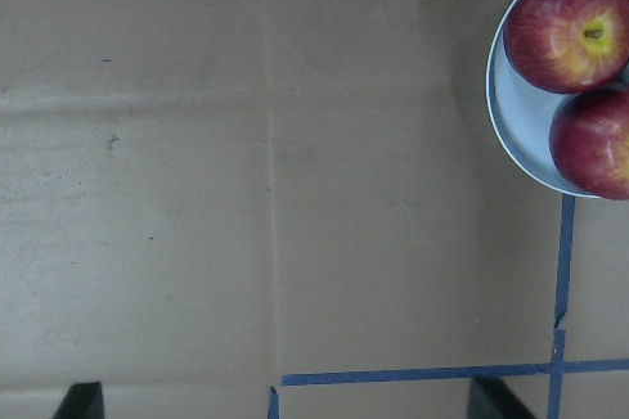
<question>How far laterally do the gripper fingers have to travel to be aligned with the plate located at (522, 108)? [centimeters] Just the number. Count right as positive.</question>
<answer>19.5</answer>
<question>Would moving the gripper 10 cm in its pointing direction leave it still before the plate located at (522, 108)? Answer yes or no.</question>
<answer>Yes.</answer>
